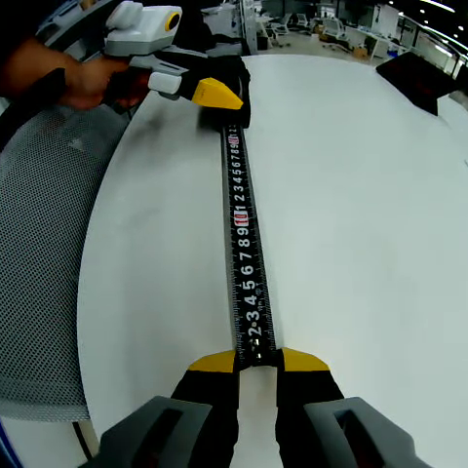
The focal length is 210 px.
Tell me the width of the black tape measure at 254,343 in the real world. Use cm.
Approximately 2.0 cm.
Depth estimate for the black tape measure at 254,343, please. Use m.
Roughly 0.106 m from the viewpoint.
